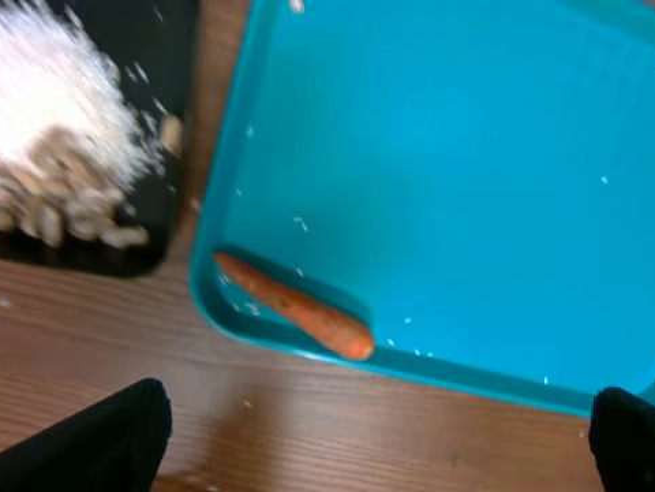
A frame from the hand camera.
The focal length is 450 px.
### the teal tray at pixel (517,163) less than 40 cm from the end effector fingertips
Yes.

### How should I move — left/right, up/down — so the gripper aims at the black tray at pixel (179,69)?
Left 12.6 cm; up 5.1 cm.

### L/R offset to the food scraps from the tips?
Left 21.1 cm.

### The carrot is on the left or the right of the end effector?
Left.

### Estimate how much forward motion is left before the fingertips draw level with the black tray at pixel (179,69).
22.6 cm.

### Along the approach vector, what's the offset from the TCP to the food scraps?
20.1 cm.

